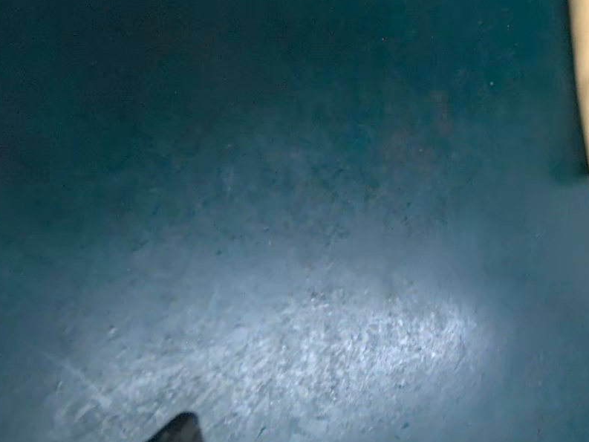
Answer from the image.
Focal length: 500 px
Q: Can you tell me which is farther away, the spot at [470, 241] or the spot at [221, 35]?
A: spot at [470, 241]
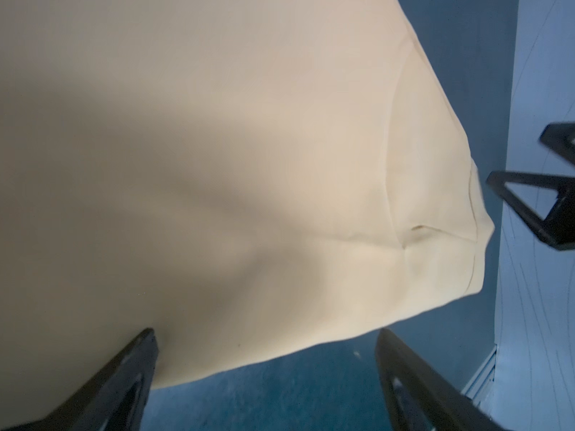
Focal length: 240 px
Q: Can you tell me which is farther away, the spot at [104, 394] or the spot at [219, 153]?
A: spot at [219, 153]
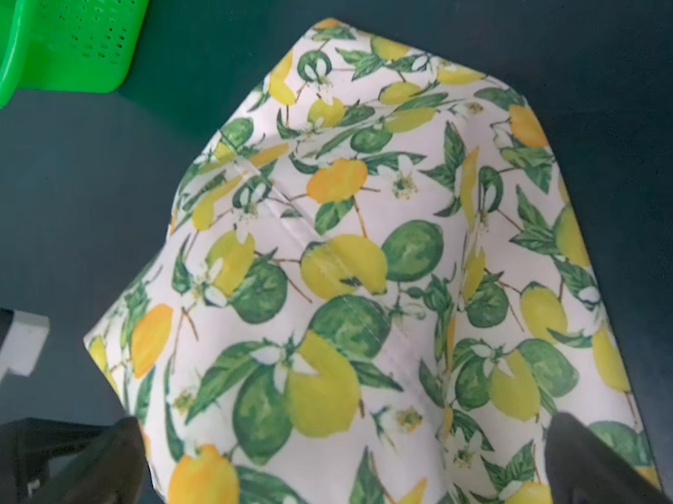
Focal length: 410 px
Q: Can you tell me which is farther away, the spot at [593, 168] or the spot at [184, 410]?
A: spot at [593, 168]
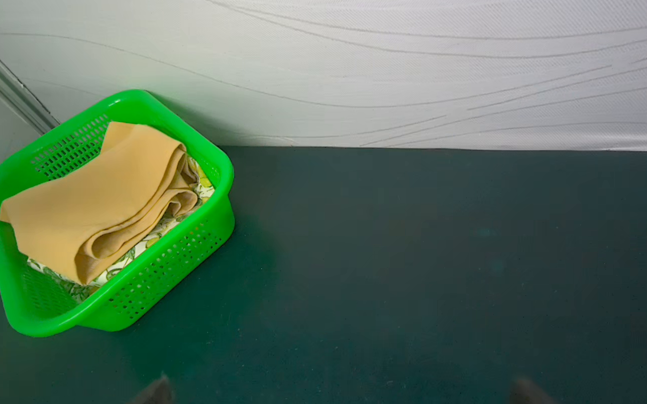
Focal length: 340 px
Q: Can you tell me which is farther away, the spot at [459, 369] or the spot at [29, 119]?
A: spot at [29, 119]
